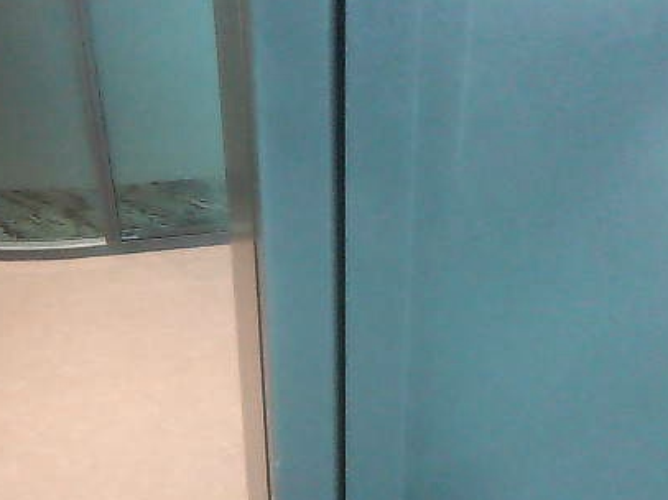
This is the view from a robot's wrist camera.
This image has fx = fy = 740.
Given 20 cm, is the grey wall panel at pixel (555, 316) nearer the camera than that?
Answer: No.
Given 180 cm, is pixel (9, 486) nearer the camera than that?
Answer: Yes.
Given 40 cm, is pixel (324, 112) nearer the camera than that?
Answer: Yes.
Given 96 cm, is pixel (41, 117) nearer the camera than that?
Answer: No.
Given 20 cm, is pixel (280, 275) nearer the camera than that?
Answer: No.
